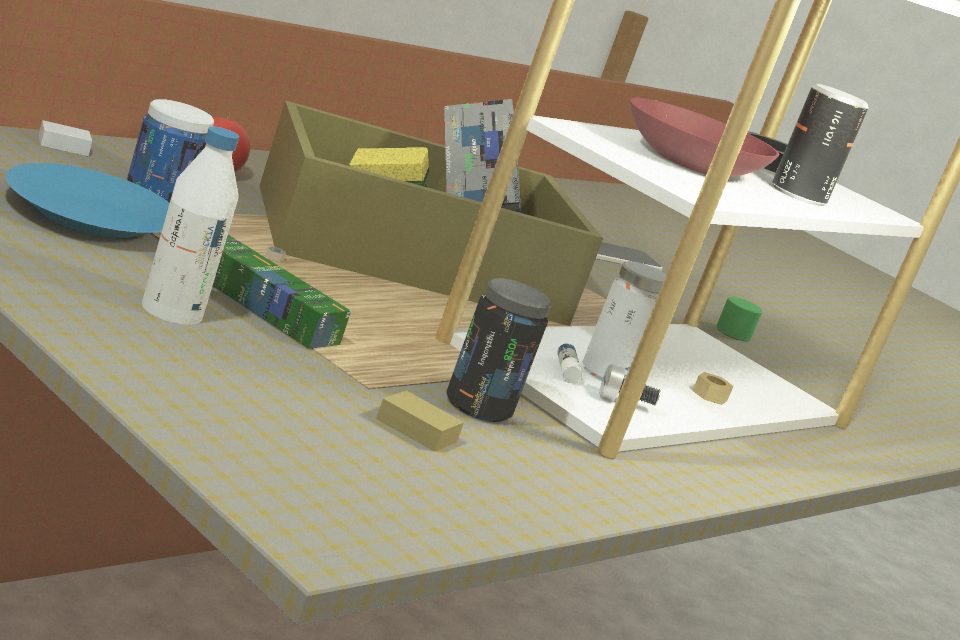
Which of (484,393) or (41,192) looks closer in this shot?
(484,393)

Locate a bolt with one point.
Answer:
[615, 382]

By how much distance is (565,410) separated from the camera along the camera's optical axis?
1557mm

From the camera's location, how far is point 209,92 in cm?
216.7

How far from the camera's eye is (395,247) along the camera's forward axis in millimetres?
1788

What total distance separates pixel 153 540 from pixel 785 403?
3.847 ft

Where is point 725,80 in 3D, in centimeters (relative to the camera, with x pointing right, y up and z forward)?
(66.8, 65.2, 409.4)

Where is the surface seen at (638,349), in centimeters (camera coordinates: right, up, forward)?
(15.6, -2.9, 148.2)

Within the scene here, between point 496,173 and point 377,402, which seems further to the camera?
point 496,173

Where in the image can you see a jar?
(499, 350)

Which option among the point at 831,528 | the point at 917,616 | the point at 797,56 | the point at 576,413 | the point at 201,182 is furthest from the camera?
the point at 831,528

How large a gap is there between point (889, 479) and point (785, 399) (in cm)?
16.7

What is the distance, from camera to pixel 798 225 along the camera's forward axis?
157.7cm

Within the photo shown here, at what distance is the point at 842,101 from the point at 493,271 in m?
0.461

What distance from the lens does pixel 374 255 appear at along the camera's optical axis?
178.6 cm

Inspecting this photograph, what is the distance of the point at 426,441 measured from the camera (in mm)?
1388

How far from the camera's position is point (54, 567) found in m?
2.385

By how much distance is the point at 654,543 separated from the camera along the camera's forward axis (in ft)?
4.619

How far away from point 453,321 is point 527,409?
0.151 metres
